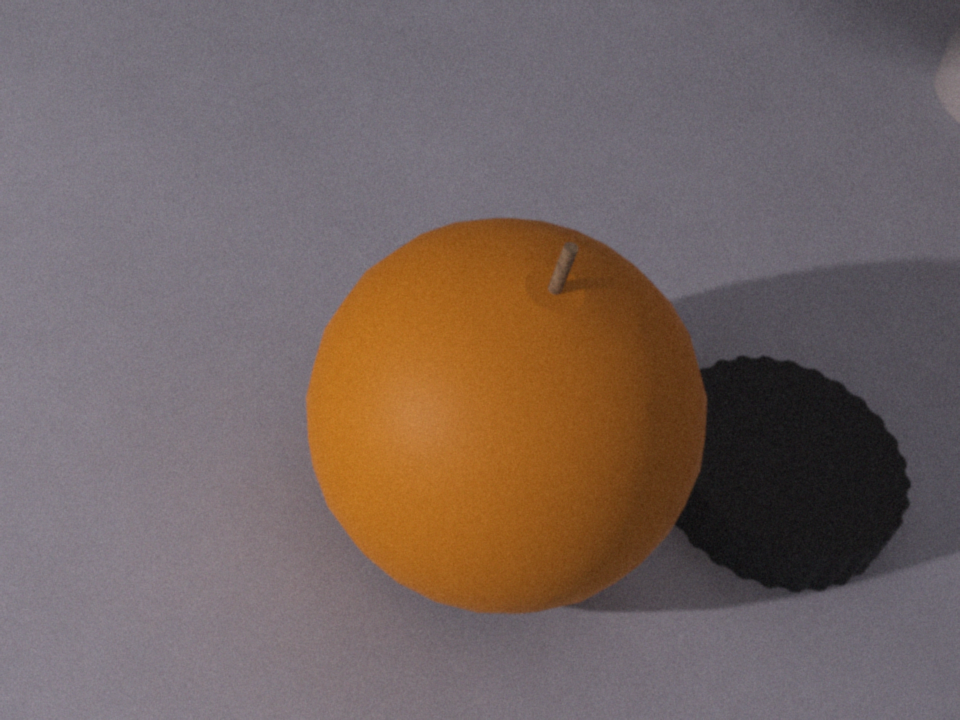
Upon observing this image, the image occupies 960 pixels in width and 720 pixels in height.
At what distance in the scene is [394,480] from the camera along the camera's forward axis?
0.253 m

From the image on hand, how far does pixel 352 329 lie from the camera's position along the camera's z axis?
263 millimetres

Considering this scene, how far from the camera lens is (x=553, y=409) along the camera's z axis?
247mm

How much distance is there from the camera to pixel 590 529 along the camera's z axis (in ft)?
0.831

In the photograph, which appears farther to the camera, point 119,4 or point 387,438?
point 119,4

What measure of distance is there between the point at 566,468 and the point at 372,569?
6.2cm

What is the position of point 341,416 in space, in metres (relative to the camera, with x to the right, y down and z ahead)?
(-0.024, 0.010, 0.259)

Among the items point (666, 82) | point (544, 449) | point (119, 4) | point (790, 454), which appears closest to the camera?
point (544, 449)

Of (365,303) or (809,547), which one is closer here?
(365,303)

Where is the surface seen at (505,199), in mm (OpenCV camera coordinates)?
(6, -40, 374)

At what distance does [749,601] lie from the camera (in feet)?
1.017

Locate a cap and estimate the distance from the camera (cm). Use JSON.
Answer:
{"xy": [792, 477], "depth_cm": 31.8}

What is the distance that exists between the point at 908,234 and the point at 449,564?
0.656 feet

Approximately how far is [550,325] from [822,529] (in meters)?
0.092

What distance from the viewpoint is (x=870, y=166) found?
419 millimetres

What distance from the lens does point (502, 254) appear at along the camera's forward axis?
26.2 cm

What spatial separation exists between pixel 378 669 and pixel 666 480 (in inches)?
2.58

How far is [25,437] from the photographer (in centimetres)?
29.5
